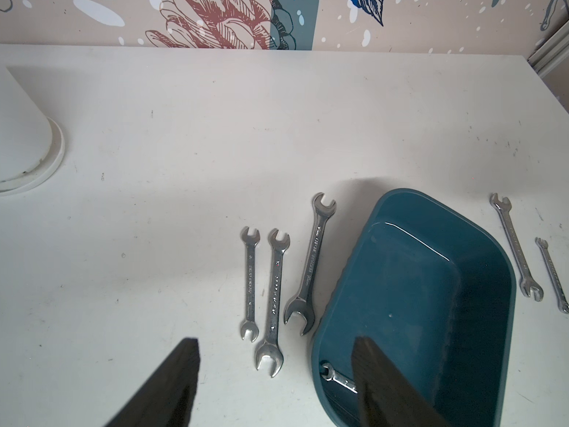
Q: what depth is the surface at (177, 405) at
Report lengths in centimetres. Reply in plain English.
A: Estimated at 7.7 centimetres.
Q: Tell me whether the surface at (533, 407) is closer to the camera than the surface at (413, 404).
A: No
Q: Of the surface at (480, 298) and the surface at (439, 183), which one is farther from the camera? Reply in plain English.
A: The surface at (439, 183) is more distant.
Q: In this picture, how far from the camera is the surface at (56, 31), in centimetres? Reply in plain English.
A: The camera is 37.1 centimetres from the surface at (56, 31).
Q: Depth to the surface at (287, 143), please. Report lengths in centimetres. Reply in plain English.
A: Somewhere near 38.6 centimetres.
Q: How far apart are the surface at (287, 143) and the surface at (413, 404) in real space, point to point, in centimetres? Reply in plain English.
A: About 35.6 centimetres apart.
